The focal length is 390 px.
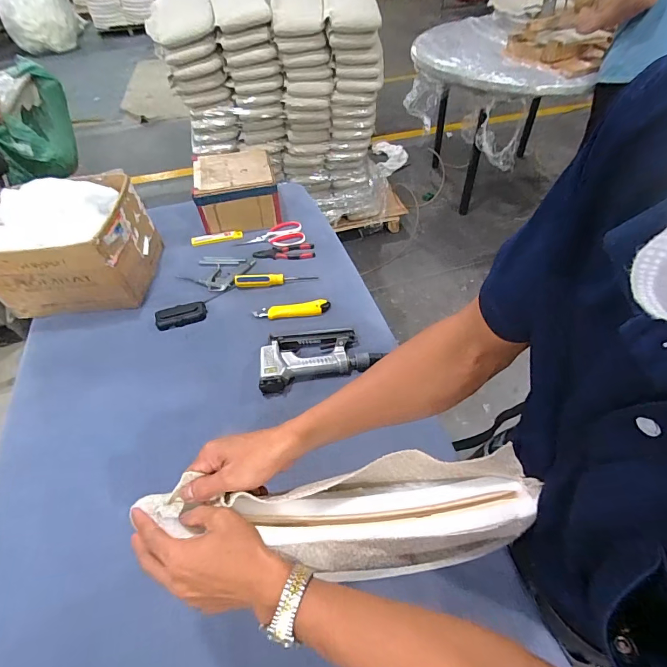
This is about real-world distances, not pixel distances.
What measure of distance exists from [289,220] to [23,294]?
649 mm

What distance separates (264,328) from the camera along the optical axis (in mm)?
862

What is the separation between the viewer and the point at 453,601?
0.534 metres

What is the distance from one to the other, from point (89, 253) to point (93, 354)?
20.7 centimetres

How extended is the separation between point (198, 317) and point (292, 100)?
1261 millimetres

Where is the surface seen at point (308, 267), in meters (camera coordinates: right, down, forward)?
(-0.062, -0.167, 0.984)

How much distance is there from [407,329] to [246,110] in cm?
122.4

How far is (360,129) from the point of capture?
1790mm

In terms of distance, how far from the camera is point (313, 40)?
1519 mm

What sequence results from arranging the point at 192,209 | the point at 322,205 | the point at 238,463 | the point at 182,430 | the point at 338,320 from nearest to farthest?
1. the point at 238,463
2. the point at 182,430
3. the point at 338,320
4. the point at 192,209
5. the point at 322,205

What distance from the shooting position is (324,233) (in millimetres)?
1087

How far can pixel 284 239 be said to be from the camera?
1052 millimetres

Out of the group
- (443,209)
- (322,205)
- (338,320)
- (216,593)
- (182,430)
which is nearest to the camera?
(216,593)

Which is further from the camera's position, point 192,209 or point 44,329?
point 192,209

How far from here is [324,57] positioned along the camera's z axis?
5.097ft

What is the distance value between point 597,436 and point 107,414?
30.40 inches

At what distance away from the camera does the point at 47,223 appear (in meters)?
0.817

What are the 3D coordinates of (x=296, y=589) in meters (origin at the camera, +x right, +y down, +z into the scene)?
(-0.031, 0.213, 0.326)

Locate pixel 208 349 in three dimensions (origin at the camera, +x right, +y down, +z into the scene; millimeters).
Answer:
(-269, 35, 837)

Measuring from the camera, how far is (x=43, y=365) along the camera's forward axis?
79.7cm

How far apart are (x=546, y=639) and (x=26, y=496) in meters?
0.794

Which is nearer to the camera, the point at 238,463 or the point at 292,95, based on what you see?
the point at 238,463

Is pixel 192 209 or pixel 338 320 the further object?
pixel 192 209
